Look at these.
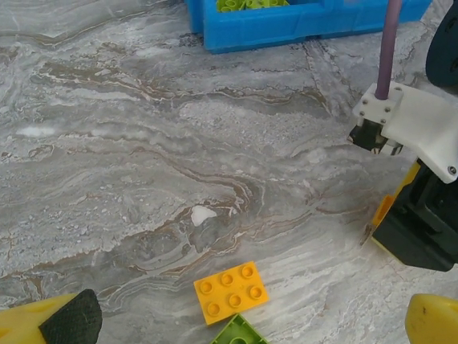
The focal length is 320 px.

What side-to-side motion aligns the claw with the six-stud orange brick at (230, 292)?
0.5 in to the left
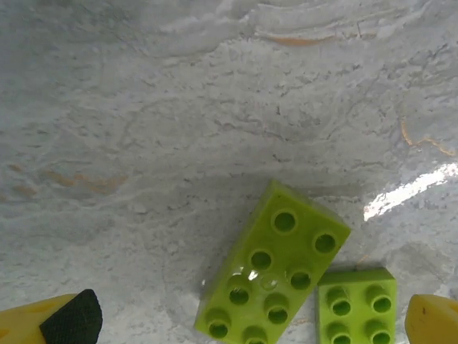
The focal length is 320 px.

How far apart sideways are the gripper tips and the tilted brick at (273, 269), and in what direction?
0.3 in to the right
